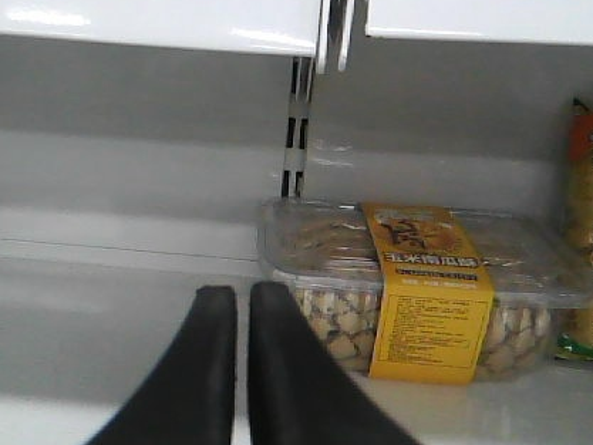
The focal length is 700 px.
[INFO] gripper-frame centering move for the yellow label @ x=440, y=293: Right: 13.9 centimetres, then down: 18.1 centimetres
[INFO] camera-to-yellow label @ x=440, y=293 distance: 46.9 centimetres
